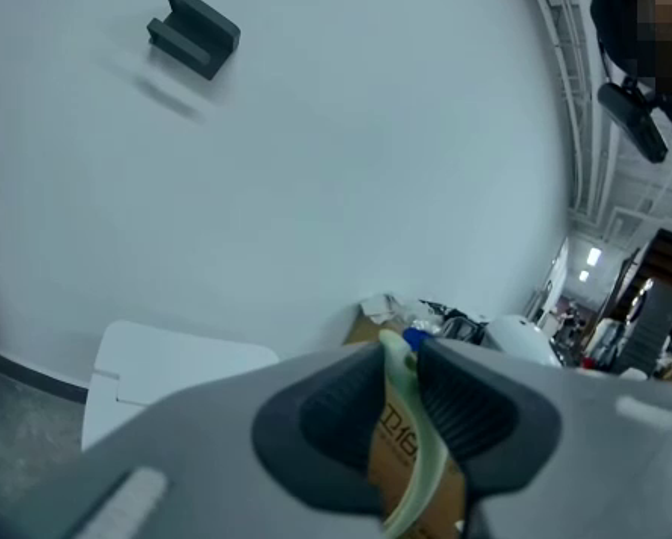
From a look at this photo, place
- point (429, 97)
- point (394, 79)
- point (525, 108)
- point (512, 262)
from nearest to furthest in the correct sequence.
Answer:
1. point (394, 79)
2. point (429, 97)
3. point (525, 108)
4. point (512, 262)

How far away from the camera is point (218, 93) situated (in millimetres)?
405

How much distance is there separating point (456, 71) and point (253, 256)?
954 mm

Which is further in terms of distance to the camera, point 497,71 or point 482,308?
point 482,308

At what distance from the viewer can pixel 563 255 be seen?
9.358ft

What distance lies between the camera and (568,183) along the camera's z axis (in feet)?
5.781

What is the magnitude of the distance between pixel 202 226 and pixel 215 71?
1.135 feet

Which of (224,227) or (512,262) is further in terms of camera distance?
(512,262)

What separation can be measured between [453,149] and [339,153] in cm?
50.6

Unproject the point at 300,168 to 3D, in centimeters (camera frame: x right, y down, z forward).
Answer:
(-10.0, -25.5, 56.2)

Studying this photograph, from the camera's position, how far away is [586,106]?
0.835m

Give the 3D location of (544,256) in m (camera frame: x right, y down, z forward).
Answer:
(2.669, -0.069, 2.180)

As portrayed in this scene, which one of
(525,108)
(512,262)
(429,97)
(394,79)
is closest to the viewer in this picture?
(394,79)

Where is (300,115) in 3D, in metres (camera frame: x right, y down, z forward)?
(-0.106, -0.371, 0.495)

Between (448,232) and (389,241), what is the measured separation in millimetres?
359

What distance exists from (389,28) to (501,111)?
765 millimetres

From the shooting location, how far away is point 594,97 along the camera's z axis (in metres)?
0.662

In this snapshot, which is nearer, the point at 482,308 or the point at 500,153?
the point at 500,153

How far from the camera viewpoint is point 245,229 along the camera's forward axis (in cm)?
58.1

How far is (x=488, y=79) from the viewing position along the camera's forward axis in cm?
63.4

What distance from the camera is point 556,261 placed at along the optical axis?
270.7cm

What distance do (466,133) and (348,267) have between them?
2.434 ft

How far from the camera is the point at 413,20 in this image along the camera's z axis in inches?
16.92
